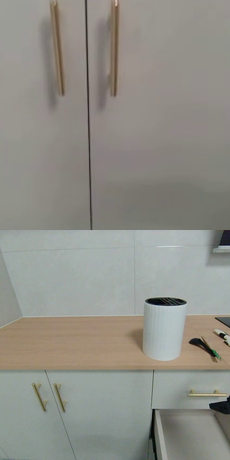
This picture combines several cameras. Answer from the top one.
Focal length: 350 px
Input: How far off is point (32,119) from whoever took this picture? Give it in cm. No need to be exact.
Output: 60 centimeters
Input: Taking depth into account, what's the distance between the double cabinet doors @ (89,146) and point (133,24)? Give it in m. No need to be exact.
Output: 0.24 meters
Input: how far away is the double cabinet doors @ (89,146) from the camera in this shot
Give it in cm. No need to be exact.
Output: 64 centimeters
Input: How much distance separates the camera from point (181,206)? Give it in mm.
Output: 753 millimeters
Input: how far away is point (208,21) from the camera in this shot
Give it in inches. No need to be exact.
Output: 20 inches
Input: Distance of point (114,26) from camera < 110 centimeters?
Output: yes
